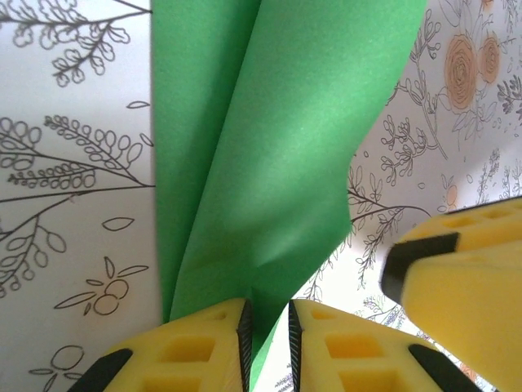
- How far is the green sheet at (x=259, y=132) laterally from where the fingertips are? [centimeters]
- Left 0.3 cm.
- how far forward must the claw go to be level with the green sheet at (x=259, y=132)
[centimeters]
- 0.9 cm.
- Which vertical way does the arm shift, in its camera's picture, to aim straight at the green sheet at (x=259, y=132)?
Options: down | up
- up
